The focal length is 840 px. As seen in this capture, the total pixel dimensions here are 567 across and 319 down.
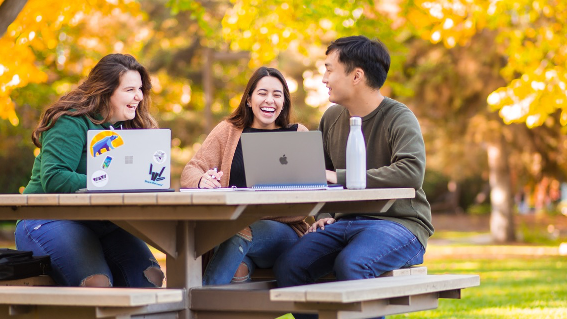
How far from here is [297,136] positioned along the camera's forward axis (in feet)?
13.1

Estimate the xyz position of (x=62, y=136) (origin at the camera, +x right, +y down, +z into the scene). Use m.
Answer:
(-1.16, -0.12, 4.44)

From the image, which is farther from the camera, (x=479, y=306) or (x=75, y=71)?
(x=75, y=71)

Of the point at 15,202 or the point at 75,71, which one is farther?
the point at 75,71

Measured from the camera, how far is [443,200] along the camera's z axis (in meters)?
39.8

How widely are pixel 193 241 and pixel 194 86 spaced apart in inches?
955

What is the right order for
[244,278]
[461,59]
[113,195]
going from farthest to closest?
[461,59], [244,278], [113,195]

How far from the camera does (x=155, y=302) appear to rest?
339 centimetres

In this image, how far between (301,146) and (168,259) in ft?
2.73

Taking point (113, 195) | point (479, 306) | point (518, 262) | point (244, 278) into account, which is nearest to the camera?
point (113, 195)

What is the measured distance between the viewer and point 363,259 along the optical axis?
4.19 meters

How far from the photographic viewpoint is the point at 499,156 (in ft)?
68.8

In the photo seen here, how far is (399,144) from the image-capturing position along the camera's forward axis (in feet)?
14.8

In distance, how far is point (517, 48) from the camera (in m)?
13.0

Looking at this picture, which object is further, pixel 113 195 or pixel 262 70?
pixel 262 70

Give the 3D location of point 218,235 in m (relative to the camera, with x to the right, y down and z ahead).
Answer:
(-0.30, 0.35, 3.89)

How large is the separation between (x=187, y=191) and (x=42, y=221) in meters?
0.88

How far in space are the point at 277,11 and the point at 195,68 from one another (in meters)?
14.0

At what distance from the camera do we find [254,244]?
4440mm

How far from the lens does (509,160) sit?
2103cm

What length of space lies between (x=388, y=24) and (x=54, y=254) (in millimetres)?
9836

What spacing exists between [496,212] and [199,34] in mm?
11197

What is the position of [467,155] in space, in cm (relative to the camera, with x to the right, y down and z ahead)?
(478, -10, 2184)
